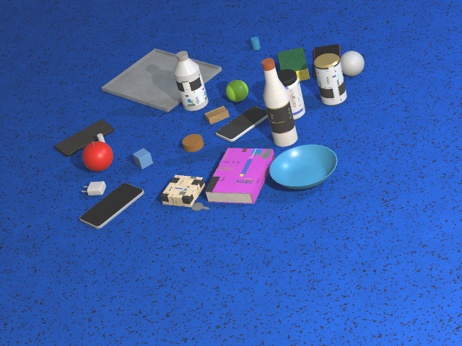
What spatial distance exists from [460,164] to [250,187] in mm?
485

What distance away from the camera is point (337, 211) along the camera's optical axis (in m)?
2.577

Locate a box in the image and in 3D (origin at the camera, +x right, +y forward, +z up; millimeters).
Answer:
(182,191), at (-115, 2722, -44)

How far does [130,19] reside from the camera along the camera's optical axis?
11.716 feet

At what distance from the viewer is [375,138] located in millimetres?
2773

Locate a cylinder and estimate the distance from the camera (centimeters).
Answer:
[193,143], 289.3 centimeters

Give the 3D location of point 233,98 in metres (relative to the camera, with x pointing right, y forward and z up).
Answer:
(0.007, 3.016, 0.198)

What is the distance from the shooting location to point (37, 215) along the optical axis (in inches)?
111.21

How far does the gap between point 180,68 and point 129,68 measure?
34.6 cm

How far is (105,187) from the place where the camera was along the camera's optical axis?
2.848 metres

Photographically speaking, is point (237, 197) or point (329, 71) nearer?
point (237, 197)

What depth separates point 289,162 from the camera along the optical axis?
2742 millimetres

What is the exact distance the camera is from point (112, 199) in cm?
279.4

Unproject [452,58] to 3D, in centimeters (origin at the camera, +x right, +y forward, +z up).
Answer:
(58.1, 298.3, 30.1)

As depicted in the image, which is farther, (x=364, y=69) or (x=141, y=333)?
(x=364, y=69)

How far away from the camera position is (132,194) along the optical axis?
279.3cm

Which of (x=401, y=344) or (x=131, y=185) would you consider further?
(x=131, y=185)

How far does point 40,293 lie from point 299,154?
27.50 inches

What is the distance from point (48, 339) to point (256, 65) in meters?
1.082
